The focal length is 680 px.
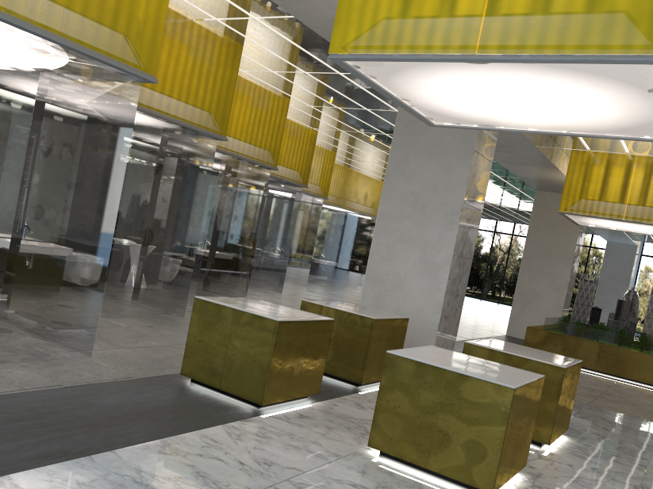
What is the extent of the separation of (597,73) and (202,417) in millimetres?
5169

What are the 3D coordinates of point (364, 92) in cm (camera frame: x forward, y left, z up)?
(1703, -88, 371)

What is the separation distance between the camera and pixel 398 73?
7777mm

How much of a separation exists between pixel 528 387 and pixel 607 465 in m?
2.97

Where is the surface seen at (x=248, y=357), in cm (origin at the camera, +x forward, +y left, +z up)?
(828, 95, -139)

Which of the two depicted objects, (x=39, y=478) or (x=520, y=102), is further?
(x=520, y=102)

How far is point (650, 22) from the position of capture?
244 inches

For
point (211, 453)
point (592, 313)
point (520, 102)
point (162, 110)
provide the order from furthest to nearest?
point (592, 313) > point (162, 110) > point (520, 102) > point (211, 453)

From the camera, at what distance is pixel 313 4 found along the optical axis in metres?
9.51

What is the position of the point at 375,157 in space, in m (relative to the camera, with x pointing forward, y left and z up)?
(29.06, -1.94, 3.61)

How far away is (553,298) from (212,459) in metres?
21.8

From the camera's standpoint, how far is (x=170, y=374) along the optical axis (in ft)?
29.4

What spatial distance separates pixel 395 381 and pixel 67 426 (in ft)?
11.3

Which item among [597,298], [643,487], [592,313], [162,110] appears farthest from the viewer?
[597,298]

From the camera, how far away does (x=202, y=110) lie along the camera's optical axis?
1337cm

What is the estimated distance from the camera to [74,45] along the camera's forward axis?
24.7 feet

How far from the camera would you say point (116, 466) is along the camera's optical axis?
5447 mm

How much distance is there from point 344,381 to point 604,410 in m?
5.96

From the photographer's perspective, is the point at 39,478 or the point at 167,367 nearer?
the point at 39,478

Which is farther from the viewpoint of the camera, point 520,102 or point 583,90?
point 520,102

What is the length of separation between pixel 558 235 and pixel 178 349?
18.8 meters

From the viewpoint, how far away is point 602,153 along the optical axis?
2020 centimetres

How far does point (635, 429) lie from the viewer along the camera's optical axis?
1294 cm
